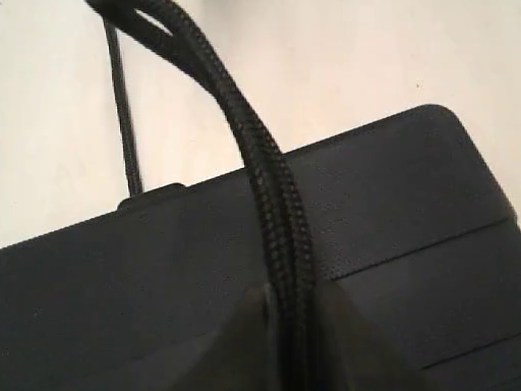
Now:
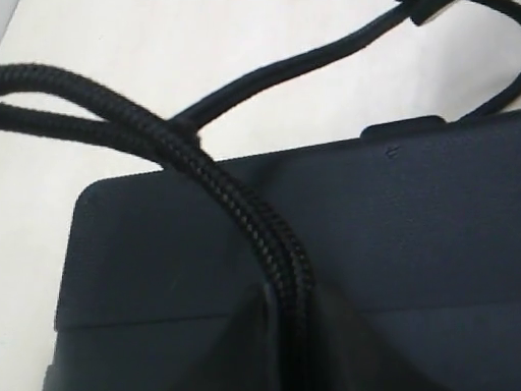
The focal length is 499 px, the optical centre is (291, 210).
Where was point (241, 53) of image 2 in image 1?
[31, 136]
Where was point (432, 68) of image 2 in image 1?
[209, 142]
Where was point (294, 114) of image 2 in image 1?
[88, 191]
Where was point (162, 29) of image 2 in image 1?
out of view
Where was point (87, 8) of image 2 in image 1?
out of view
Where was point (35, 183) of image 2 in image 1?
out of view
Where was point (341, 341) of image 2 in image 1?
on the gripper
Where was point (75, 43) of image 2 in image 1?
out of view
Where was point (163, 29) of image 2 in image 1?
out of view
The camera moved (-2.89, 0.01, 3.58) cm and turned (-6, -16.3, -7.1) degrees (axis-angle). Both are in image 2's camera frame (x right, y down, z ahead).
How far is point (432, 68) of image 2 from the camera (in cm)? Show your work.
In image 1: (209, 142)
Lens distortion: small
Corrected for the turn = (209, 142) rotated by (6, 16.3, 7.1) degrees = (364, 87)
Shift in x = 364 − 432 = -68 px
Pixels from centre = 364 − 291 = 73 px
Depth = (focal length × move right − pixels from centre × move ahead) / shift = (499 × (-2.89) − 73 × 3.58) / (-68) = (-1442.11 − 261.34) / (-68) = -1703.45 / (-68) = 25.1 cm
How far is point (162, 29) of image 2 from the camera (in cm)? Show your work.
In image 1: out of view, so can't triangulate
Depth by eye ≈ 34.2 cm
